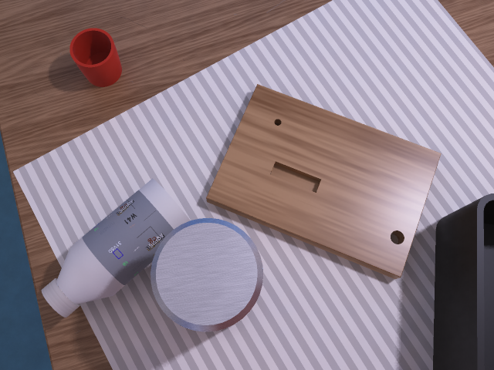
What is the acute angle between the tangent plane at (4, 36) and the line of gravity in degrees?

90

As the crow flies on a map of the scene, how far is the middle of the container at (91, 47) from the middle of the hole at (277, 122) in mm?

178

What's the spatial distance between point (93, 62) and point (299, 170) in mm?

224

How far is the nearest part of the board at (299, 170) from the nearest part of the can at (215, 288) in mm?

29

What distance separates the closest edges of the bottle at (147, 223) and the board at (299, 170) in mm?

25

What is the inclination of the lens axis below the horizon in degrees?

74

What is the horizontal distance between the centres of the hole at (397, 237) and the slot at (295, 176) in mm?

100

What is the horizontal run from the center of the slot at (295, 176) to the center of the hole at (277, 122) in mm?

54

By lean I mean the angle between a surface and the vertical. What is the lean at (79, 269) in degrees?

63

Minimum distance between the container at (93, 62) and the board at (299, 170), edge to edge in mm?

127

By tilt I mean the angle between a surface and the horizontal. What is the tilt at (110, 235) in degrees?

12

